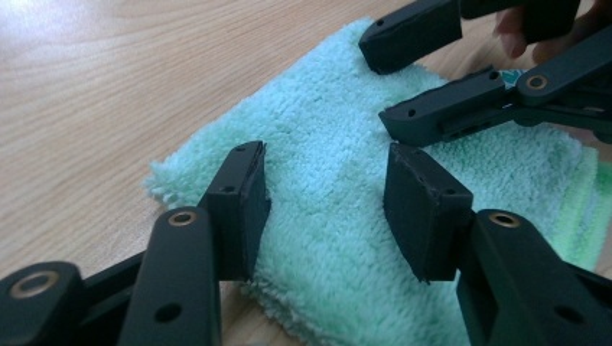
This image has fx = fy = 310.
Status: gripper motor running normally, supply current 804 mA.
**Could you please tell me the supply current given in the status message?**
The supply current given is 804 mA.

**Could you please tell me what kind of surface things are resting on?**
They are resting on a light brown surface that looks like wood.

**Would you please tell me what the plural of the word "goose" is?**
The plural of "goose" is "geese".

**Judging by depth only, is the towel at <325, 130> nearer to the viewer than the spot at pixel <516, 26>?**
yes

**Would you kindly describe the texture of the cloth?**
The cloth looks soft and fluffy, with a fuzzy pile.

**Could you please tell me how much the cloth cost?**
I'm sorry, but the photo can't tell me what the cloth cost.

